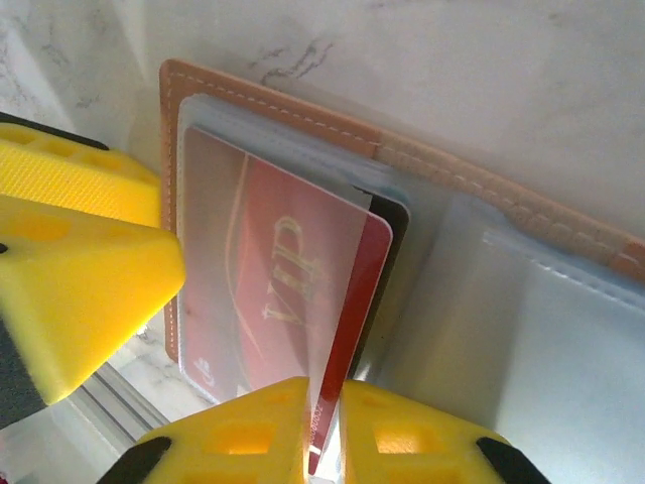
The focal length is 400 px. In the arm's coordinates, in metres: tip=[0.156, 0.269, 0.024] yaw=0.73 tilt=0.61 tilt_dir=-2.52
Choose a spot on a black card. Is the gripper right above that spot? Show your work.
Black card: at (397, 227)
Where the gripper would land: (325, 398)
Error right in the picture ≈ 0.015 m
Error up in the picture ≈ 0.045 m
Picture right, in the arm's axes = (cos(yaw), sin(yaw)) = (cos(0.73), sin(0.73)) = (0.745, 0.667)
Picture up, in the arm's axes = (-sin(yaw), cos(yaw)) = (-0.667, 0.745)
Move = error right × picture right + error up × picture up = 0.015 × (0.745, 0.667) + 0.045 × (-0.667, 0.745) = (-0.019, 0.044) m
New position = tip + move = (0.156, 0.269) + (-0.019, 0.044) = (0.137, 0.313) m
Length of the move = √((-0.019)² + 0.044²) = 0.048 m
Lined up (within 0.02 m)? 0.048 ≥ 0.02, so no
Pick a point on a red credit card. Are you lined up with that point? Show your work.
Red credit card: at (272, 292)
Where the gripper would land: (325, 398)
Error right in the picture ≈ -0.013 m
Error up in the picture ≈ 0.024 m
Picture right, in the arm's axes = (cos(yaw), sin(yaw)) = (cos(0.73), sin(0.73)) = (0.745, 0.667)
Picture up, in the arm's axes = (-sin(yaw), cos(yaw)) = (-0.667, 0.745)
Move = error right × picture right + error up × picture up = -0.013 × (0.745, 0.667) + 0.024 × (-0.667, 0.745) = (-0.026, 0.009) m
New position = tip + move = (0.156, 0.269) + (-0.026, 0.009) = (0.130, 0.278) m
Length of the move = √((-0.026)² + 0.009²) = 0.028 m
Lined up (within 0.02 m)? 0.028 ≥ 0.02, so no
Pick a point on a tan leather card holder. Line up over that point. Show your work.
Tan leather card holder: at (454, 176)
Where the gripper would land: (325, 398)
Error right in the picture ≈ 0.021 m
Error up in the picture ≈ 0.054 m
Picture right, in the arm's axes = (cos(yaw), sin(yaw)) = (cos(0.73), sin(0.73)) = (0.745, 0.667)
Picture up, in the arm's axes = (-sin(yaw), cos(yaw)) = (-0.667, 0.745)
Move = error right × picture right + error up × picture up = 0.021 × (0.745, 0.667) + 0.054 × (-0.667, 0.745) = (-0.020, 0.054) m
New position = tip + move = (0.156, 0.269) + (-0.020, 0.054) = (0.136, 0.323) m
Length of the move = √((-0.020)² + 0.054²) = 0.058 m
Lined up before the move (within 0.02 m)? 0.058 ≥ 0.02, so no
